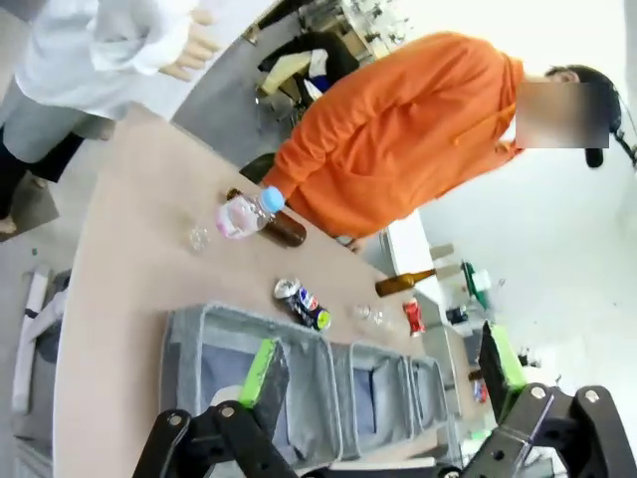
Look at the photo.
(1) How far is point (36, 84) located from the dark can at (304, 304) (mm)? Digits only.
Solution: 612
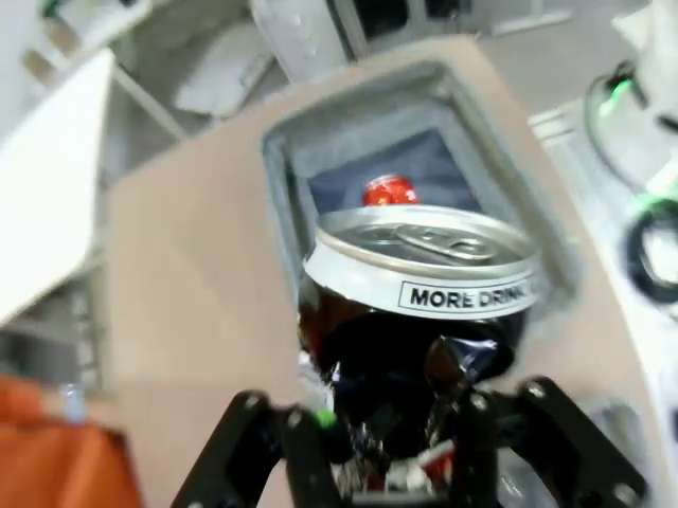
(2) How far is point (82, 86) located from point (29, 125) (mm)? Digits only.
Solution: 241
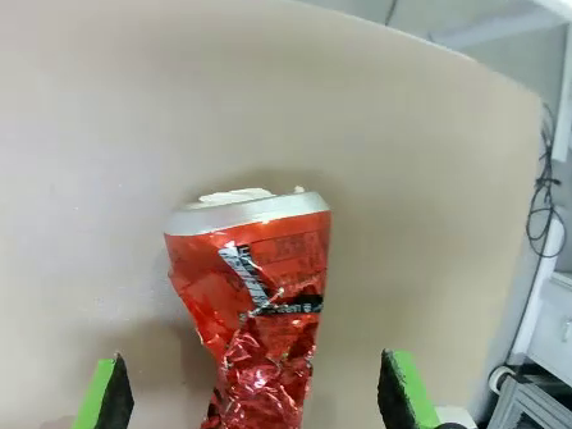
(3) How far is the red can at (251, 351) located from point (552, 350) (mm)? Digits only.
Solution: 1368
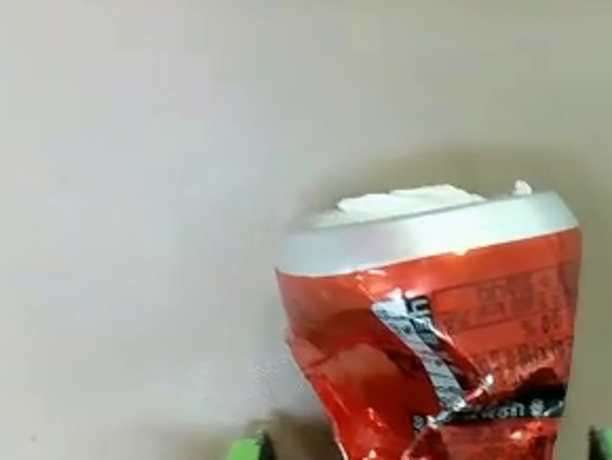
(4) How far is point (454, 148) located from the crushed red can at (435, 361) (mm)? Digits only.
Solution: 54
